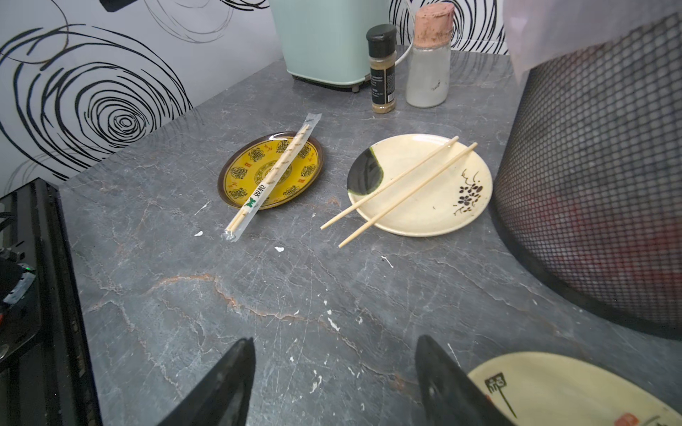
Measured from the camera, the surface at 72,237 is 346 millimeters away.
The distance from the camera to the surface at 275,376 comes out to 188 millimeters.
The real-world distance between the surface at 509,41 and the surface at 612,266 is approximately 141 millimeters.
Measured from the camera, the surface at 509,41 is 138 millimeters away.
